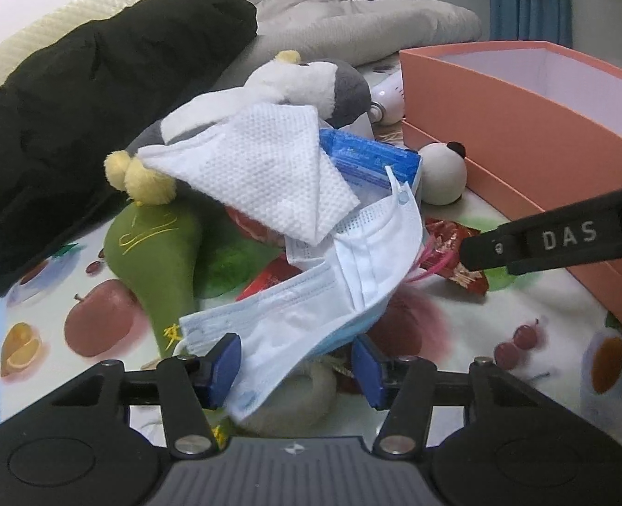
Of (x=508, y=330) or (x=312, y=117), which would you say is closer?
(x=508, y=330)

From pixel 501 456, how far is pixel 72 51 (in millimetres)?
631

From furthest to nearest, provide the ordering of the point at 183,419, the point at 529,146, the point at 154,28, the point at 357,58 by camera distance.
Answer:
the point at 357,58, the point at 154,28, the point at 529,146, the point at 183,419

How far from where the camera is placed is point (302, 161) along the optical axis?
22.7cm

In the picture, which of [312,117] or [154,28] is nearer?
[312,117]

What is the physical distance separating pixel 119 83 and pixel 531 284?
0.514 m

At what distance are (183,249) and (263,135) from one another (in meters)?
0.106

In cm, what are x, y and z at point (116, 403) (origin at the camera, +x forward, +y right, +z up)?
(6.8, -4.7, -3.6)

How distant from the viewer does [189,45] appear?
0.393 metres

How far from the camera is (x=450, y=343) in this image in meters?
0.202

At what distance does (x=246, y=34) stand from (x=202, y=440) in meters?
0.547

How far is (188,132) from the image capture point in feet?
0.913

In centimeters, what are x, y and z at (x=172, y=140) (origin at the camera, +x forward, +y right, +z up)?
(28.8, -12.5, 10.4)

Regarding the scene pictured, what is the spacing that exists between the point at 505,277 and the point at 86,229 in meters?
0.450

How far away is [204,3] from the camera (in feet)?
1.289

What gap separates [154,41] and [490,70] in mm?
454

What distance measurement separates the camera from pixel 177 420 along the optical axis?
0.215 feet

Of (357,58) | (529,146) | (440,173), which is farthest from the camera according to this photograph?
(357,58)

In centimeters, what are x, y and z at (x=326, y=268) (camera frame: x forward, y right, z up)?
(19.4, 0.9, -0.8)

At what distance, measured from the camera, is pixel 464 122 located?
28.5cm

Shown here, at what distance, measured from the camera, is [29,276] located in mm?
324

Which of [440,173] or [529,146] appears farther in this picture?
[440,173]

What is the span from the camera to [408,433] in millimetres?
63
